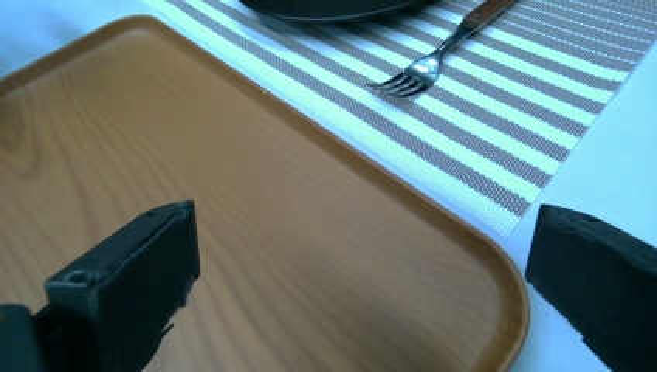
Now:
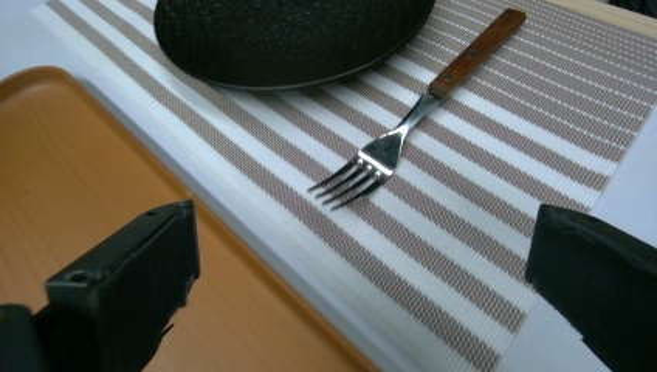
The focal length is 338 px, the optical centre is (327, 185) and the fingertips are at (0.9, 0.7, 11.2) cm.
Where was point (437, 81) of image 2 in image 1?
[469, 16]
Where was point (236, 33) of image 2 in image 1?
out of view
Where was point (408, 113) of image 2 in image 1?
[442, 43]
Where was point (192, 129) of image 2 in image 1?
[259, 58]
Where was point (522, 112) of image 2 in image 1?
[544, 41]
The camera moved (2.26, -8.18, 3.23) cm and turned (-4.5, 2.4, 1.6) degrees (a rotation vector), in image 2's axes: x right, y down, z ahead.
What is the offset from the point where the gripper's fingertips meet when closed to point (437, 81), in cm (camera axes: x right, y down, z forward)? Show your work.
In image 1: (469, 16)
Lens distortion: small
With the camera's turn undone = (469, 16) rotated by (4.5, -2.4, -1.6) degrees = (453, -19)
Shift in y = -19 - 81 = -100 px
Pixels from centre = -19 - 185 = -204 px
Depth = (focal length · move down - pixels from centre · move ahead) / shift = (338 · (-8.18) - (-204) · 3.23) / (-100) = (-2764.84 - (-658.92)) / (-100) = -2105.92 / (-100) = 21.1 cm
Right of the camera = (x - centre x) · depth / focal length = (437 - 327) · 21.1 / 338 = 6.9 cm
Down from the camera = (y - centre y) · depth / focal length = (81 - 185) · 21.1 / 338 = -6.5 cm
From the fingertips = (right, down, depth) - fingertips = (6.9, -6.5, 21.1) - (0.9, 0.7, 11.2) = (6.0, -7.2, 9.9) cm
Between the fingers? no
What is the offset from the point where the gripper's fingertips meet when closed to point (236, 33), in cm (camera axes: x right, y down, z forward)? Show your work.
In image 1: out of view, so can't triangulate
Estimated depth ≈ 25.2 cm
Right of the camera = (x - centre x) · depth / focal length = (236 - 327) · 25.2 / 338 = -6.8 cm
Down from the camera = (y - centre y) · depth / focal length = (33 - 185) · 25.2 / 338 = -11.3 cm
From the fingertips = (right, down, depth) - fingertips = (-6.8, -11.3, 25.2) - (0.9, 0.7, 11.2) = (-7.7, -12.0, 14.0) cm
Between the fingers? no
